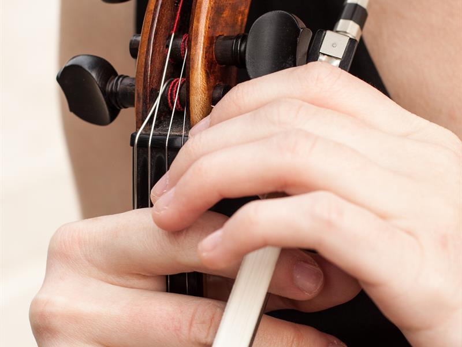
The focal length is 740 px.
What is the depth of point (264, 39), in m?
0.254
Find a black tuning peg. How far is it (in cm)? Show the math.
Pixel: (266, 44)
Edges: (215, 57), (311, 34)
Size in the image = √((311 − 215)² + (57 − 34)²) = 99 px
Real size ≈ 3.4 cm
Depth = focal length × real size / size in the image = 740 × 3.4 / 99 = 25.4 cm
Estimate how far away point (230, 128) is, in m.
0.219
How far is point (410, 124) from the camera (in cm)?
22.8
